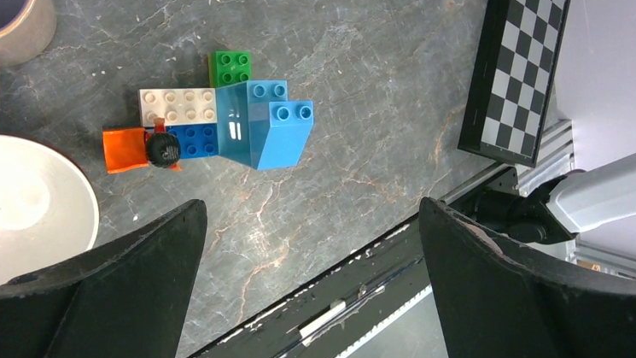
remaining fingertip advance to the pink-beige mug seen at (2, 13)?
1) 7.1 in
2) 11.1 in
1)
